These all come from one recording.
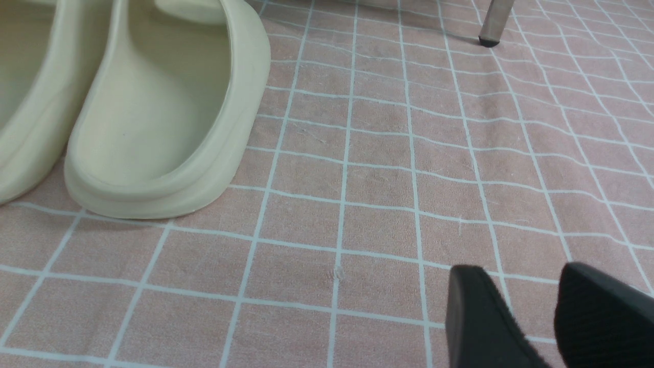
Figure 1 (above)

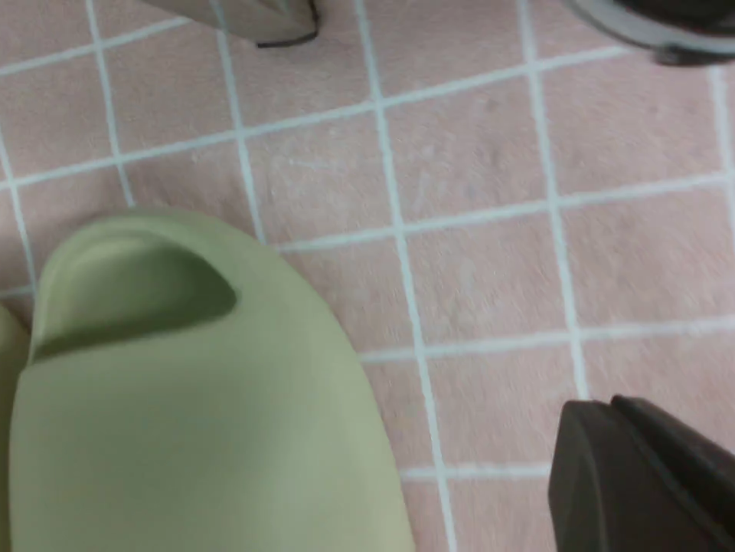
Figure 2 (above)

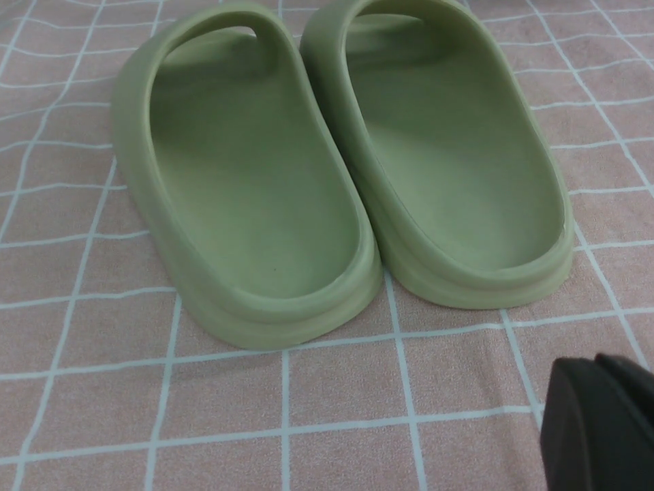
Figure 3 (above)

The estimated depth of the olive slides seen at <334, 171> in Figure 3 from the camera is 28.0 centimetres.
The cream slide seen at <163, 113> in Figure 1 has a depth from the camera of 32.3 centimetres.
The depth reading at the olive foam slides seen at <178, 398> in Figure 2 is 19.8 centimetres.
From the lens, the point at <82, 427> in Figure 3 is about 23.7 centimetres away.
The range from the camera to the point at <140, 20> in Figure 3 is 48.8 centimetres.
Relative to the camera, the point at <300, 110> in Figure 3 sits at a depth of 30.6 centimetres.
